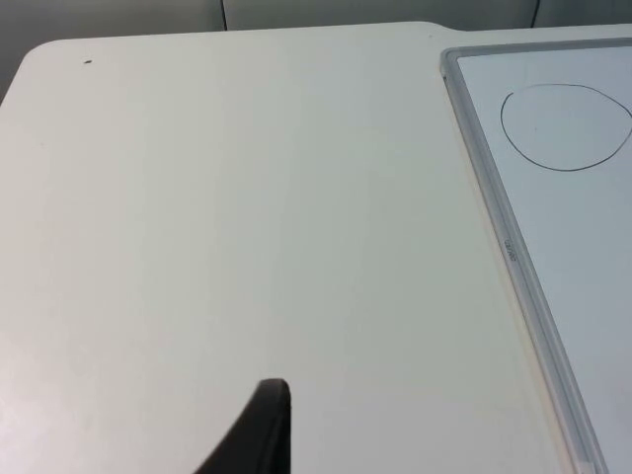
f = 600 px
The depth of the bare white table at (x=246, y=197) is 55 centimeters.
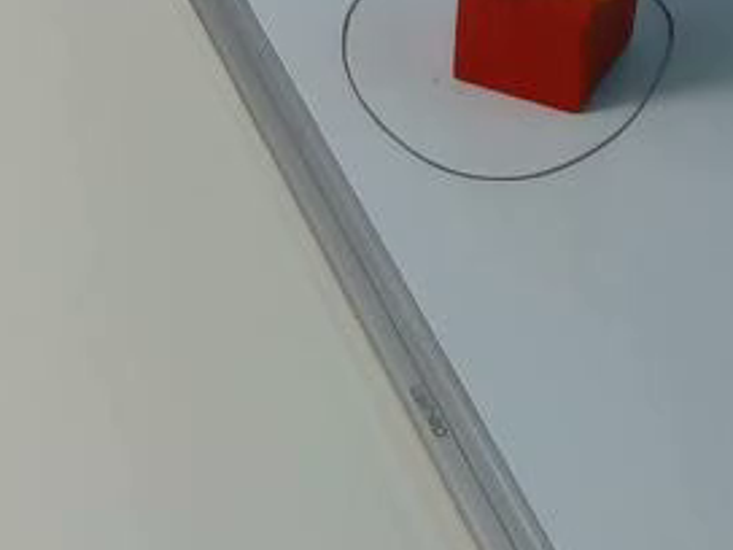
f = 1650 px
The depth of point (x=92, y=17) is 66 centimeters.
